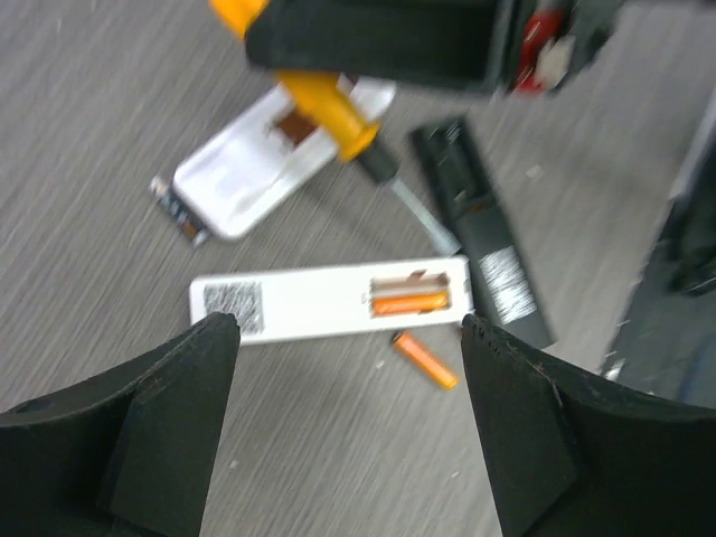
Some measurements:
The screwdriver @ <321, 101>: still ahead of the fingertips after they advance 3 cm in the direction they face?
yes
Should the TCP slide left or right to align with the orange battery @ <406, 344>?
right
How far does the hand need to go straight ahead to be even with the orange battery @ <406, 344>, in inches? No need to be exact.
about 2 in
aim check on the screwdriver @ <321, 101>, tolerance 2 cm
no
